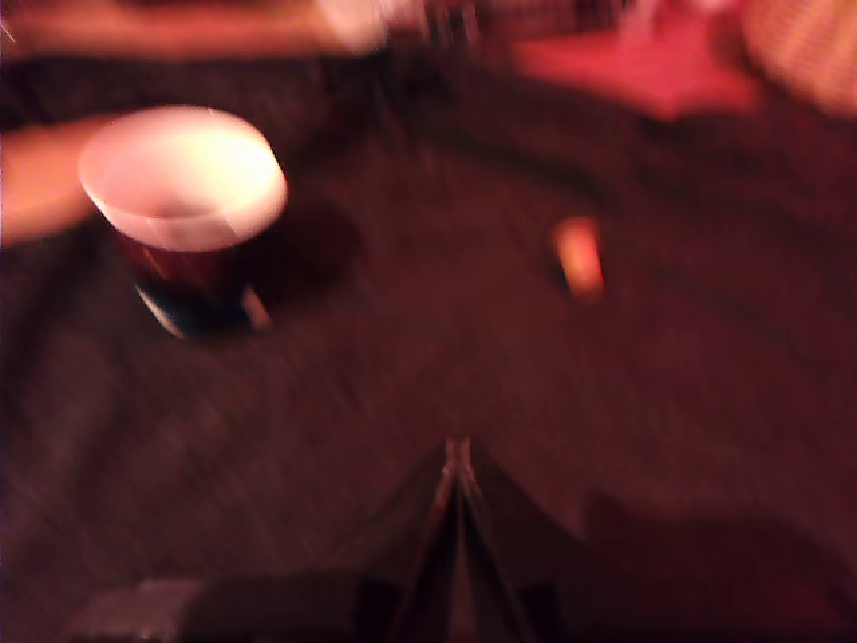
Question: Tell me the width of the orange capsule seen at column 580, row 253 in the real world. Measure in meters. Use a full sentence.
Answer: The width across the orange capsule seen at column 580, row 253 works out to 0.028 m.

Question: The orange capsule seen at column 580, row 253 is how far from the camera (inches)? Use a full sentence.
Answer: The camera sees the orange capsule seen at column 580, row 253 at a depth of 14.5 in.

